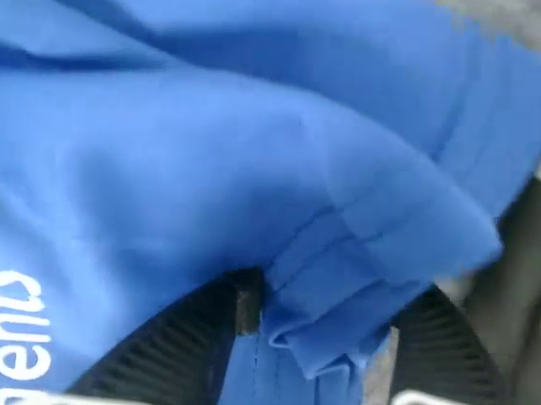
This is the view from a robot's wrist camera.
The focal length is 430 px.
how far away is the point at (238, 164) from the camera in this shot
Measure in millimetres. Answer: 100 mm
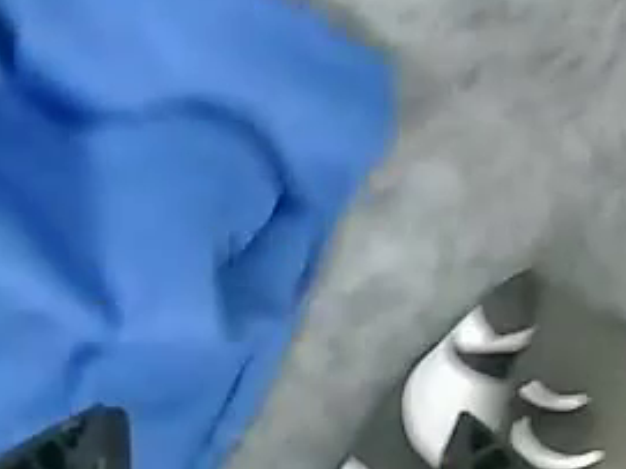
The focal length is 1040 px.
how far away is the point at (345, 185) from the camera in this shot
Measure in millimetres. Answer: 214 mm
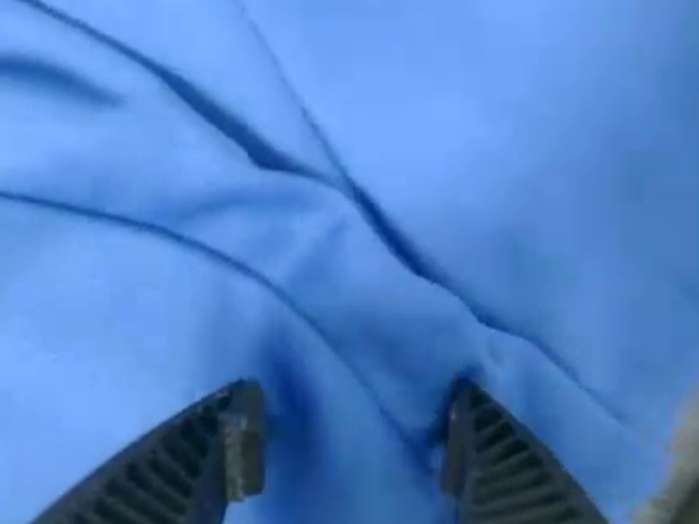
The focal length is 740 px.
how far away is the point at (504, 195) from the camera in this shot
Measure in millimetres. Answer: 126 mm
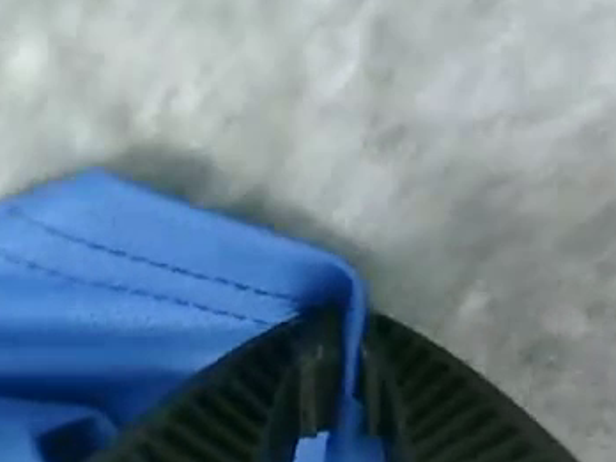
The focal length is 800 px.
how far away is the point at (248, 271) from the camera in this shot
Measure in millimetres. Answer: 114 mm
